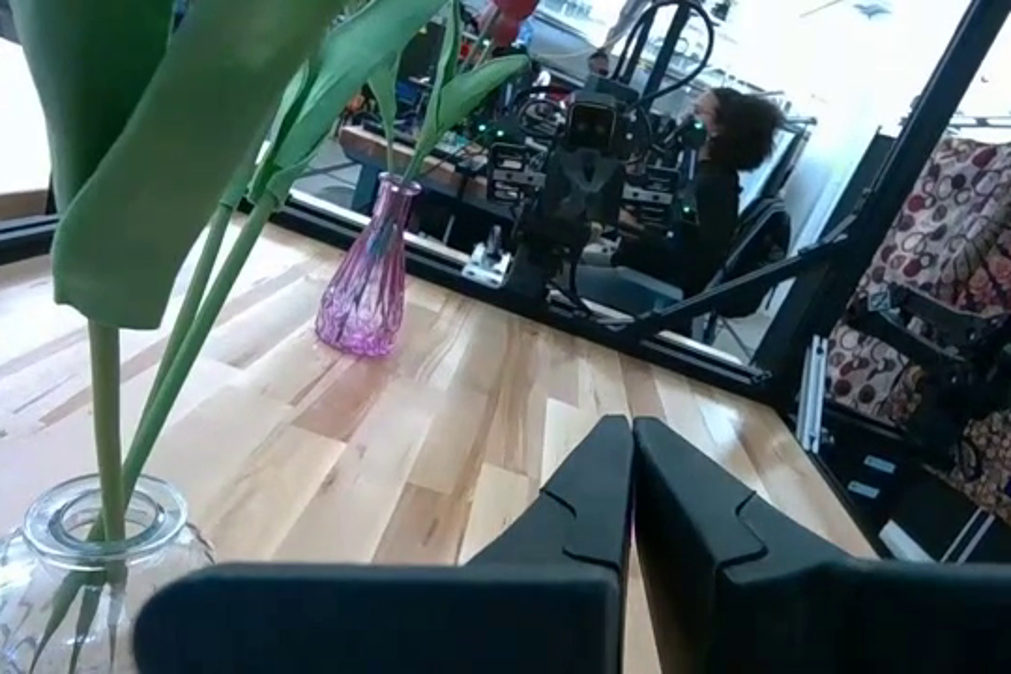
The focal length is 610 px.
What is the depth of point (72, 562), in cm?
15.6
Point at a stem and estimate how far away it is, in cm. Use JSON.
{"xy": [113, 517], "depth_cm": 15.8}
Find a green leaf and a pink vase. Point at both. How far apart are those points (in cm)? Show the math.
Green leaf: pixel (246, 40), depth ≈ 7.2 cm
Pink vase: pixel (358, 321), depth ≈ 50.7 cm
Offset across the image ≈ 14.7 cm
Depth offset = 50.7 − 7.2 = 43.5 cm
Total distance = √(offset across the image² + depth offset²) = √(14.7² + 43.5²) = 45.9 cm
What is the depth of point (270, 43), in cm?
7.4
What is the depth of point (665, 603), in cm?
8.0
